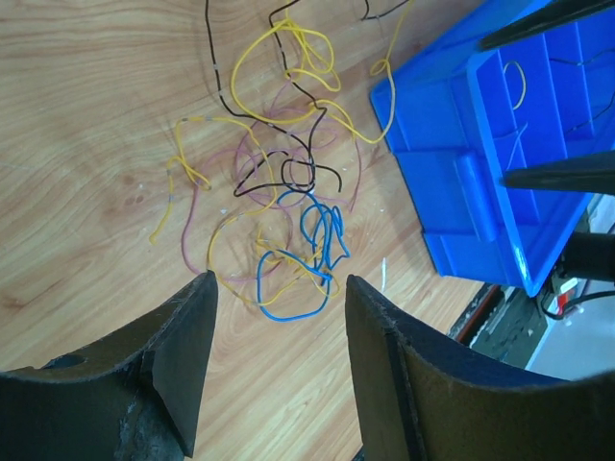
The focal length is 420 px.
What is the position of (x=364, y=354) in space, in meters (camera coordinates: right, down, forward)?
(0.015, 0.034, 0.113)

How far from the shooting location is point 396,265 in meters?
0.362

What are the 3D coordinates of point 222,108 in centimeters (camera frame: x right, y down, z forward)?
(-5.1, -7.3, 24.4)

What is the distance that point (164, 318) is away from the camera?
97 millimetres

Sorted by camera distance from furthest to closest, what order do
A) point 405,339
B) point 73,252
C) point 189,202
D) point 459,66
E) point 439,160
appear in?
point 439,160 > point 459,66 > point 189,202 > point 73,252 > point 405,339

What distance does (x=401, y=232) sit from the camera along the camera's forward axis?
36.4cm

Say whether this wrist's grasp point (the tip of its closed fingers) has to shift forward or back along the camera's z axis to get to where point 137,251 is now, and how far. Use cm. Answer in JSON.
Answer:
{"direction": "forward", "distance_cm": 6.7}

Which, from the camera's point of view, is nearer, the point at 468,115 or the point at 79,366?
the point at 79,366

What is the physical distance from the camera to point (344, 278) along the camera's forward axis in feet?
1.052

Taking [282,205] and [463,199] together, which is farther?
[463,199]

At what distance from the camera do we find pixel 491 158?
0.940ft

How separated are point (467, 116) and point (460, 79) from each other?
0.98 inches

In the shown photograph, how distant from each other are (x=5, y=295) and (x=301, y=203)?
178 millimetres

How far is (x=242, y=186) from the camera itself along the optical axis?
0.256m

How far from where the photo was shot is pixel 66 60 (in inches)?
7.43

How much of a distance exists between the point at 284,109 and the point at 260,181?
0.169 feet

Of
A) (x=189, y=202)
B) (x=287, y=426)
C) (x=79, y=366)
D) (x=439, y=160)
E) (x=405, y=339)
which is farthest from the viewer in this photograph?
(x=439, y=160)

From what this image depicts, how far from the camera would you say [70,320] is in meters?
0.196

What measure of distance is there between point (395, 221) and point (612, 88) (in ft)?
1.192

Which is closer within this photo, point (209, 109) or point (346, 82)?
point (209, 109)

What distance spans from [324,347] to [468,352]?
0.772 feet

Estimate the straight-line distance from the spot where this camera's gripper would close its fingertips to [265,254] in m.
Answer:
0.123

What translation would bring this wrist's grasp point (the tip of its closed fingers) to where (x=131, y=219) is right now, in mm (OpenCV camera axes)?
(-82, -25, 64)

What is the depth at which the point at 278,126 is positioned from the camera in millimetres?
271

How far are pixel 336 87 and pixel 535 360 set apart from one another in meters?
0.471

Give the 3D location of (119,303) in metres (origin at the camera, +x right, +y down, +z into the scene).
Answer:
(-0.098, 0.038, 0.211)

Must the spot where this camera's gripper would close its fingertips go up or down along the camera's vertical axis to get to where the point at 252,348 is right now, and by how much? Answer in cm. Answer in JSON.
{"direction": "down", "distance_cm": 5.8}
